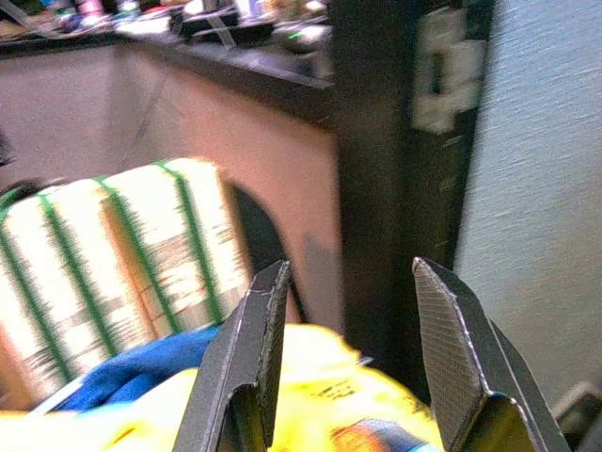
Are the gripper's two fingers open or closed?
Open, with a gap between them

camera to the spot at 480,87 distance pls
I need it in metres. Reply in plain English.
I'd say 0.237 meters.

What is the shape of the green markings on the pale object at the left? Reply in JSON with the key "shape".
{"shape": "long, narrow stripes"}

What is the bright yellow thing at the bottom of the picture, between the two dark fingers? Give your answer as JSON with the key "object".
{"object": "cloth"}

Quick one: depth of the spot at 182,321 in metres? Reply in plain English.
The depth is 0.395 meters.

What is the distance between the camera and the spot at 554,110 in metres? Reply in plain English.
Maybe 0.283 meters.

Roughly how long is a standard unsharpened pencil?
About 19 cm (7.5 inches)

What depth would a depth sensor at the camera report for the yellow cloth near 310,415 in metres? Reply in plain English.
Close to 0.220 meters.

